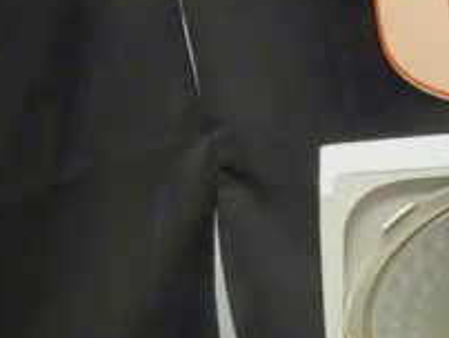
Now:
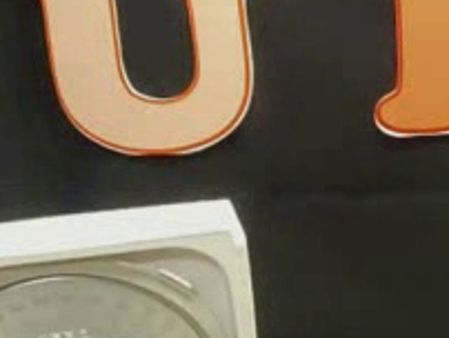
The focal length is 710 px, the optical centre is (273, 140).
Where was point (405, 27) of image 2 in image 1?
out of view
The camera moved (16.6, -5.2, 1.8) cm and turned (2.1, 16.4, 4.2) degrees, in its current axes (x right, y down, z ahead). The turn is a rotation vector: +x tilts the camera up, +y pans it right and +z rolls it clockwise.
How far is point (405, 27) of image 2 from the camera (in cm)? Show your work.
Match in image 1: out of view, so can't triangulate
Depth: about 79.9 cm
